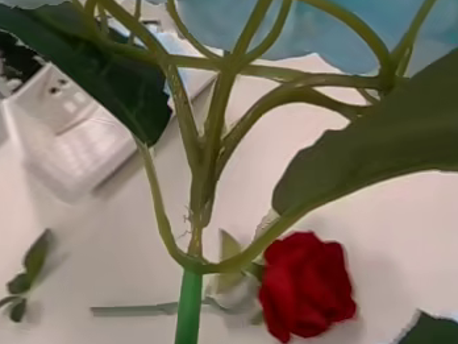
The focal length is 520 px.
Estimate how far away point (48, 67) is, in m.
0.920
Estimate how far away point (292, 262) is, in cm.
40.7
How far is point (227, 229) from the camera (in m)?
0.560
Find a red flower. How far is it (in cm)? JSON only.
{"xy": [305, 285], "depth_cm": 39.2}
